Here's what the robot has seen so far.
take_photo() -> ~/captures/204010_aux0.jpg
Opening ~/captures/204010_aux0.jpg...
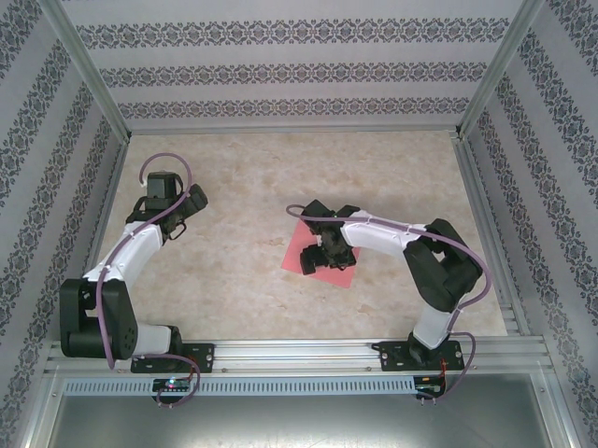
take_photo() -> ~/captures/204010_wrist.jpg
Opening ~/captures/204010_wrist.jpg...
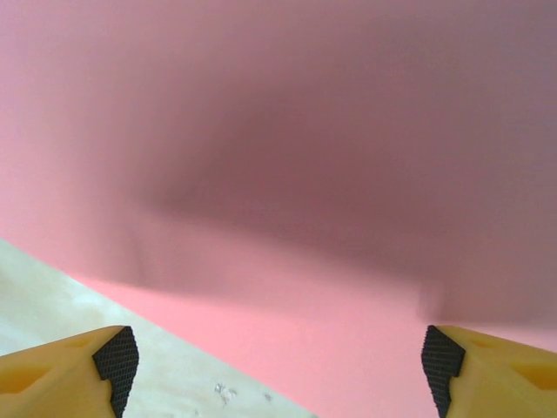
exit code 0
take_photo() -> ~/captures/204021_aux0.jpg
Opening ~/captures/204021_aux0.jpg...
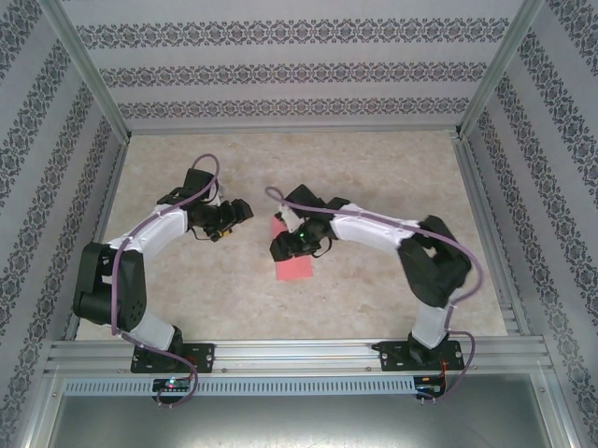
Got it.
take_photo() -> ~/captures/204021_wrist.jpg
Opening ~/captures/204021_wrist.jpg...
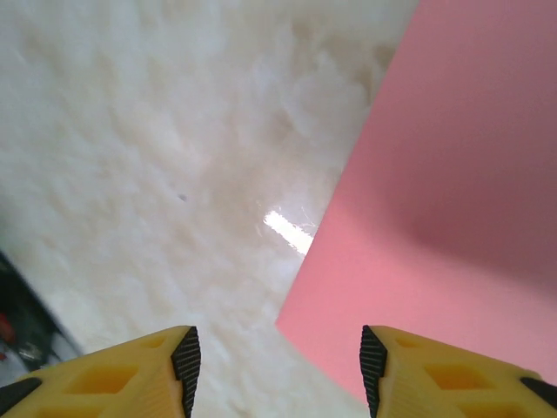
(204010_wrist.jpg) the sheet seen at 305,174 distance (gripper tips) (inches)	1.8
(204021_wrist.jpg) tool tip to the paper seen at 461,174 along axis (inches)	1.7
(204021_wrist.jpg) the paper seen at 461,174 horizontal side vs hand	right
